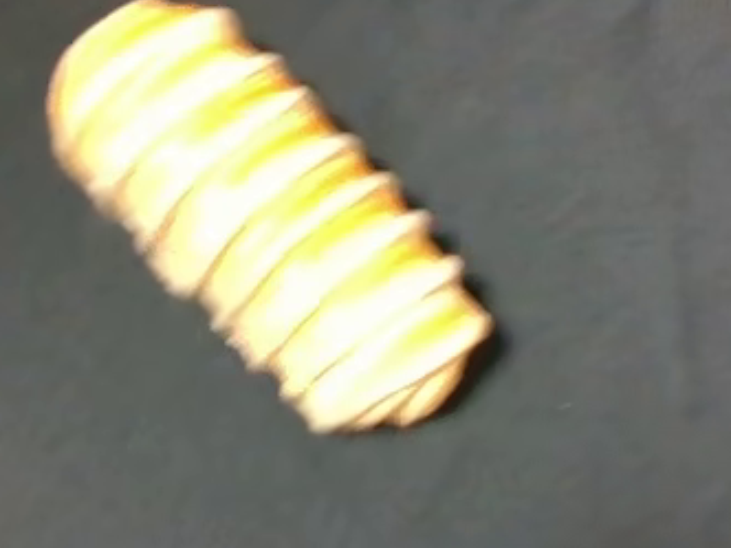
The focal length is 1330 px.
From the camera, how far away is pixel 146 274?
39.1cm

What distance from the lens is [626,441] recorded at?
1.267 feet

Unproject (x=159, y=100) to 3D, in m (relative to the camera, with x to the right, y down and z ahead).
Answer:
(-0.055, -0.047, 0.367)

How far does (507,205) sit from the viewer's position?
1.336 ft

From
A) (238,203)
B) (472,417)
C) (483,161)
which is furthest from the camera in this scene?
(483,161)

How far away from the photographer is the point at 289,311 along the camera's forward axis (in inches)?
14.04

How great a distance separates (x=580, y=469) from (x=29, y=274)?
16.8cm

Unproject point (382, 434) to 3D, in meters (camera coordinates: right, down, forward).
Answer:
(0.005, 0.046, 0.381)

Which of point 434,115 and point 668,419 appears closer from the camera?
point 668,419

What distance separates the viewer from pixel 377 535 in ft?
1.220

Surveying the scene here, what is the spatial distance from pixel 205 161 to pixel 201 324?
0.170 feet

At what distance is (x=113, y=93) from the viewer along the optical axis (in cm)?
36.9

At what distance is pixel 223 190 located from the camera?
0.361 meters

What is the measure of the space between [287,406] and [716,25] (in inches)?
7.31

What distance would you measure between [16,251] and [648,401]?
0.189 meters

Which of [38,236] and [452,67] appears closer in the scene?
[38,236]

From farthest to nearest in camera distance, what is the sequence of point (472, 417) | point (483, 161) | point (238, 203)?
point (483, 161)
point (472, 417)
point (238, 203)

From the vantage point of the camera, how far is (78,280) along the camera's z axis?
38.9 centimetres

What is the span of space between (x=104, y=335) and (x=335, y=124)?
0.095 meters

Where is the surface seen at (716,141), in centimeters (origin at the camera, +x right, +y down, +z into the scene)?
(11.0, -4.1, 42.0)

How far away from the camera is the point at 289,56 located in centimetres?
41.7

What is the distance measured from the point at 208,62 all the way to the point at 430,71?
3.09 inches

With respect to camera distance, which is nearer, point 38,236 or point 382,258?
point 382,258
